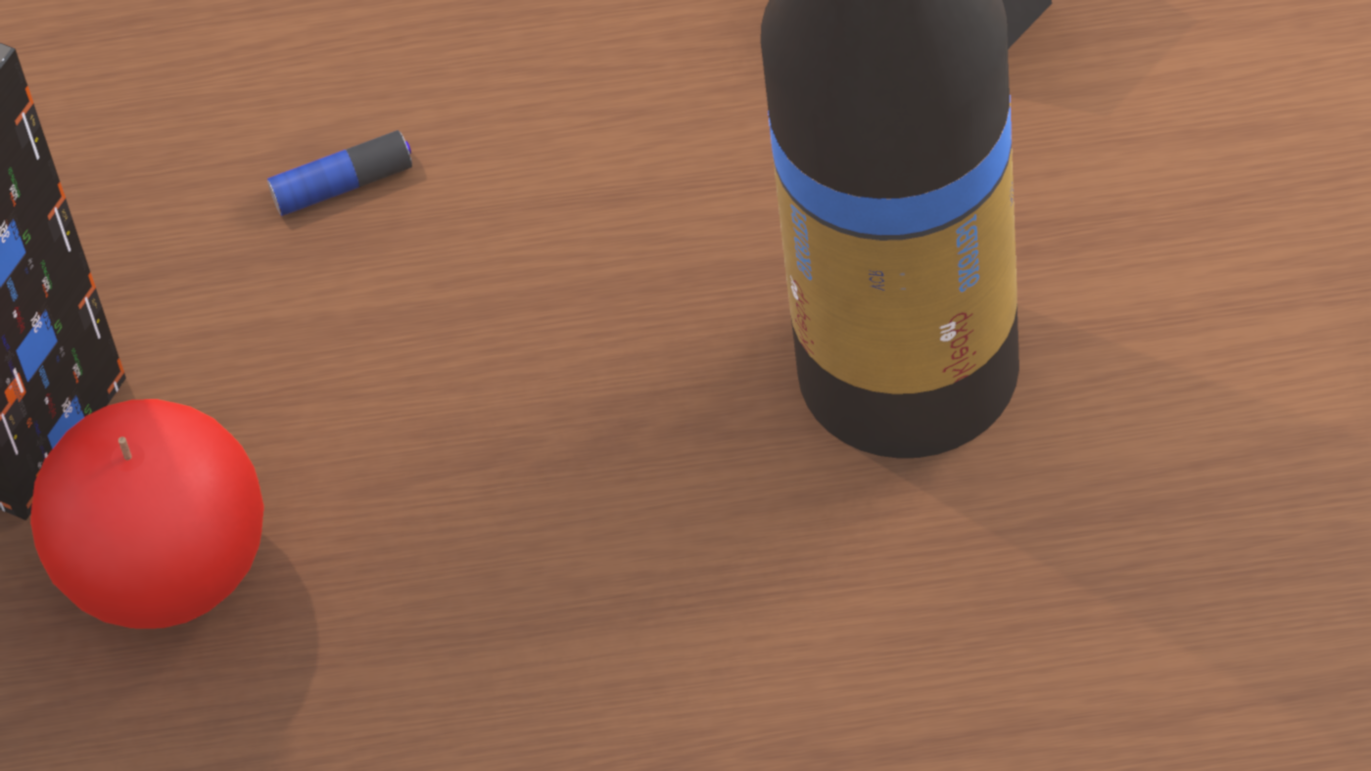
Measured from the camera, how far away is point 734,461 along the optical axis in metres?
1.52

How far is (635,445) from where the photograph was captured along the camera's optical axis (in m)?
1.53

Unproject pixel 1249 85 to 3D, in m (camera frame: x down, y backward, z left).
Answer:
(-0.106, -1.592, -0.199)

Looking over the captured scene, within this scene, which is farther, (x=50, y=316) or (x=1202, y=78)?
(x=1202, y=78)

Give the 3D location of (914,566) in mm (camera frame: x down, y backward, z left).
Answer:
(60, -1495, -76)

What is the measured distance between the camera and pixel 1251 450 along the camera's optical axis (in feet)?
4.95

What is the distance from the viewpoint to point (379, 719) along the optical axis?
147.9cm

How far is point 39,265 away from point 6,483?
0.09 metres

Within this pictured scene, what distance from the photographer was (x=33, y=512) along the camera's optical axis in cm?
147.6

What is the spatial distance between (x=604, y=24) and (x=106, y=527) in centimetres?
29.6

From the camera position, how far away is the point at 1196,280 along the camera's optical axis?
1.55 meters

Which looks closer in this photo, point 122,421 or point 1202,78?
point 122,421

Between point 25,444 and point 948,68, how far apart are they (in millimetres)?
357

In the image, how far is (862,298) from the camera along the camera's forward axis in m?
1.44

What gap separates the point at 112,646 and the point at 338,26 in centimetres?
26.6

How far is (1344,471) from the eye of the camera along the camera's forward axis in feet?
4.93

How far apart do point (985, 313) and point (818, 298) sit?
0.182ft

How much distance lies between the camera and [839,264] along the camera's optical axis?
1.43 meters

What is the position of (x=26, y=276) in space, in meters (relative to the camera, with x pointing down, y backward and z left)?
(-0.036, -1.468, 0.215)

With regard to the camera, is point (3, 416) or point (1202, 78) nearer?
point (3, 416)

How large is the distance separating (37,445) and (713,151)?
26.2 cm
